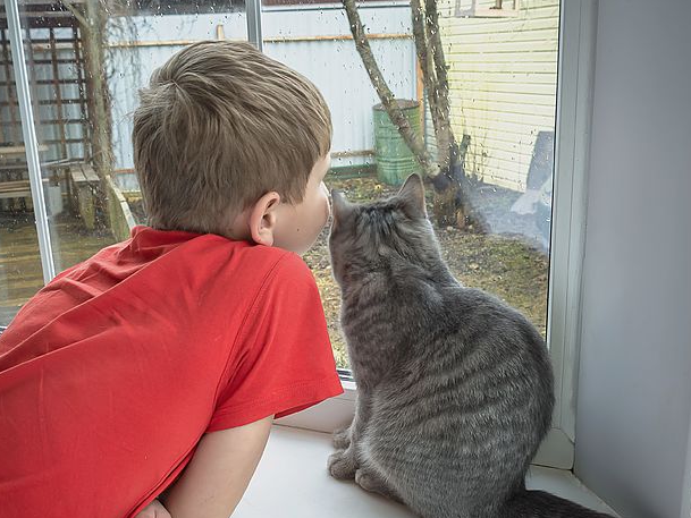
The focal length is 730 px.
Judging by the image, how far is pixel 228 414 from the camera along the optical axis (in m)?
0.92

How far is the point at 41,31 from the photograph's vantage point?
4.63 feet

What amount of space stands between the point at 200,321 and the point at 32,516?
287mm

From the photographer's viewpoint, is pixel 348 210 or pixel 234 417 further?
pixel 348 210

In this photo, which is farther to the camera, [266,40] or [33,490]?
[266,40]

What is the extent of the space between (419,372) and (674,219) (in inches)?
15.7

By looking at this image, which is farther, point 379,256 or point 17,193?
point 17,193

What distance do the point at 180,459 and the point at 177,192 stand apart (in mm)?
343

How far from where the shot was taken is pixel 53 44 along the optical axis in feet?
4.62

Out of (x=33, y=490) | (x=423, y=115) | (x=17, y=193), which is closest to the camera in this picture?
(x=33, y=490)

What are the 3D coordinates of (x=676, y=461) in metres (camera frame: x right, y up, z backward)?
(0.43, -0.26, -0.91)

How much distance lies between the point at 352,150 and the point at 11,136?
72 centimetres

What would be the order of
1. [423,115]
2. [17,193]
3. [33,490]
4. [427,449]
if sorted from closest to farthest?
[33,490]
[427,449]
[423,115]
[17,193]

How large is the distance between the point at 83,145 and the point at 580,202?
3.11 feet

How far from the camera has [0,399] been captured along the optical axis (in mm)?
866

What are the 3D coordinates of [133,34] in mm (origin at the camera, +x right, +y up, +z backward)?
(-382, 404, -1341)

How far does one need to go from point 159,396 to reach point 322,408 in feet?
1.63

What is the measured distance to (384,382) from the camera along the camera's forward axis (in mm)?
1071

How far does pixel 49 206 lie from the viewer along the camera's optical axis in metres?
1.51

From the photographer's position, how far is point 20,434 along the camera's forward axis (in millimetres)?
842

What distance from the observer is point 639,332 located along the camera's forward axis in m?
0.96

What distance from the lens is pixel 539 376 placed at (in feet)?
3.38

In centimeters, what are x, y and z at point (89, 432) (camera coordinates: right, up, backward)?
(-30, -20, -85)
